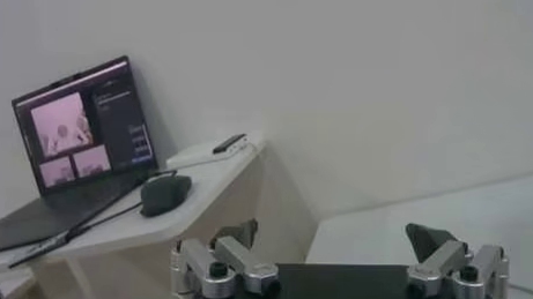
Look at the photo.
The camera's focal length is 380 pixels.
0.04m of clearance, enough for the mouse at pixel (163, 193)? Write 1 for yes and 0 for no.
0
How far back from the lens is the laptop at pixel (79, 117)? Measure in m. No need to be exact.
The laptop at pixel (79, 117) sits about 0.87m away.
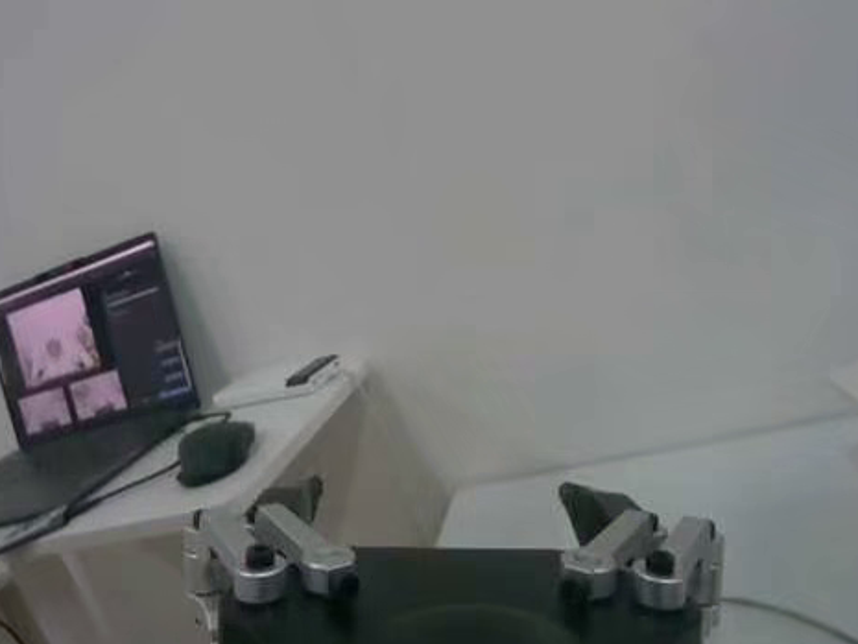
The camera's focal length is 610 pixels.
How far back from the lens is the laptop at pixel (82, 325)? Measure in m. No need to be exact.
The laptop at pixel (82, 325) sits about 0.89m away.
